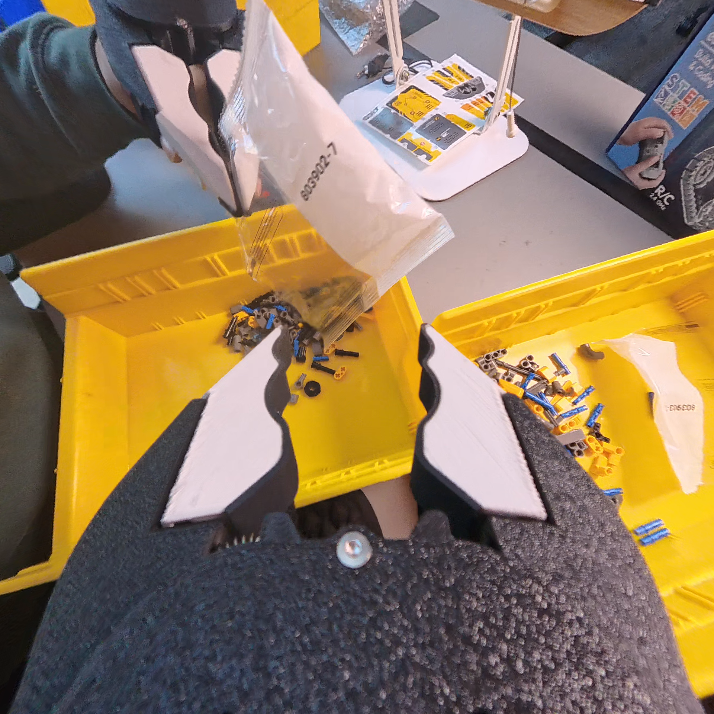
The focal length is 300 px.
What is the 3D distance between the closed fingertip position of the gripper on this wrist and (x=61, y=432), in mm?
262

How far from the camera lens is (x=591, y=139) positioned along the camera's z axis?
380 millimetres

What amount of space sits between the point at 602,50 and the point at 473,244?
81.49 inches

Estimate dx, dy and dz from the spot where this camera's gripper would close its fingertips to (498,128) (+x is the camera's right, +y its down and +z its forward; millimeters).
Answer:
(183, -281, 234)

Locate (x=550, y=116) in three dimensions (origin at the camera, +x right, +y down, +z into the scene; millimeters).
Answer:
(256, -317, 396)

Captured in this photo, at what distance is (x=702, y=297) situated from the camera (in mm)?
278

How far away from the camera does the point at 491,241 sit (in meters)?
0.339

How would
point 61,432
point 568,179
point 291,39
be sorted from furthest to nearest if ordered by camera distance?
point 291,39, point 568,179, point 61,432

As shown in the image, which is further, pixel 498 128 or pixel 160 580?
pixel 498 128

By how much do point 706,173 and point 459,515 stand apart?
437 mm

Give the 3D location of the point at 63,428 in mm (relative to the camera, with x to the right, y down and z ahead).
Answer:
(-235, 57, 240)

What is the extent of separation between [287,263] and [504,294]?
0.485 feet

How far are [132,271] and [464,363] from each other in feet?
0.906

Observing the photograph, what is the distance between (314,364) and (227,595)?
247mm

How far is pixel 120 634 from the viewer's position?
1.67 inches

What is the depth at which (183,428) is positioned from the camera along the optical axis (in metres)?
0.080

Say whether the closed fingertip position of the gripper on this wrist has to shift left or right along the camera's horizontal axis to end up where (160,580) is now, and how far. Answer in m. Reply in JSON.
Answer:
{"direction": "left", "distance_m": 0.034}

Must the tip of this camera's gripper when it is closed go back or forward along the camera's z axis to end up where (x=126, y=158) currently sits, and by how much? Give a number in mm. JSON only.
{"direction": "forward", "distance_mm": 254}

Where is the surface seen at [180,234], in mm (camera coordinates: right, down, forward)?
(-137, -95, 233)

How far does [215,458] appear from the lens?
0.072m

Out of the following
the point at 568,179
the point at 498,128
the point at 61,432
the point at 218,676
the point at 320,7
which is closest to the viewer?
the point at 218,676

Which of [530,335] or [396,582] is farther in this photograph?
[530,335]

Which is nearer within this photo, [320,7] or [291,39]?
[291,39]

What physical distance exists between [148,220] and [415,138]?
34.9cm

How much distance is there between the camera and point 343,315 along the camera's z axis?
0.188 meters

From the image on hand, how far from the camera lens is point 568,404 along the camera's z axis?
0.871 ft

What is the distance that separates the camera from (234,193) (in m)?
0.181
